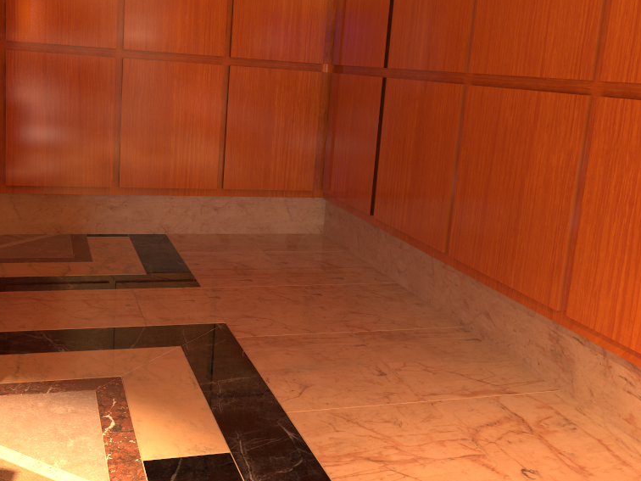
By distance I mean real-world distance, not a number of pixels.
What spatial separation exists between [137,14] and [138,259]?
1.39 meters

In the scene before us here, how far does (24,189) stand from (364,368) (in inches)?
96.5

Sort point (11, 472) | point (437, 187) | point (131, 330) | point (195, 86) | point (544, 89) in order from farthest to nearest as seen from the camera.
point (195, 86), point (437, 187), point (131, 330), point (544, 89), point (11, 472)

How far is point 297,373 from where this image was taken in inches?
106

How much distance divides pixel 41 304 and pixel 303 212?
2.08 m

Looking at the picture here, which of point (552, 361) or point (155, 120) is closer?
point (552, 361)

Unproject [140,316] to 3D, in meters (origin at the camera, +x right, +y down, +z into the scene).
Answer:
(-0.75, 0.32, 3.13)

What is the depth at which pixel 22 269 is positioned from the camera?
11.9 feet

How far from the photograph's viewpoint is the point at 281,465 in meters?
2.08

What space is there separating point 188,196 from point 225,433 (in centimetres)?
256

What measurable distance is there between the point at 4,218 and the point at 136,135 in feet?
2.91

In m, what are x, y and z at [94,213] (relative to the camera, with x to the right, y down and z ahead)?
(-1.34, -0.16, 4.41)

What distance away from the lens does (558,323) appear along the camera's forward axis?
272 cm

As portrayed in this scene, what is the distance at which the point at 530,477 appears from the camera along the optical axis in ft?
7.04

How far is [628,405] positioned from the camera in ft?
8.06

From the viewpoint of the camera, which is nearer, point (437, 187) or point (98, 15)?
point (437, 187)

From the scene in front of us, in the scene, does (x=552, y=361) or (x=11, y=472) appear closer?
(x=11, y=472)

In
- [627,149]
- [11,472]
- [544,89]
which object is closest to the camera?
[11,472]

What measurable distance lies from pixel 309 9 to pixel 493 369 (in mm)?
2585

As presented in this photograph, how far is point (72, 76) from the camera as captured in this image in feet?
13.6

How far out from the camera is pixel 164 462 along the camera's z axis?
203cm

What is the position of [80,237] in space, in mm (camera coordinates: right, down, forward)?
(-1394, -14, 4316)

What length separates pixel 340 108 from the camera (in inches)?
178
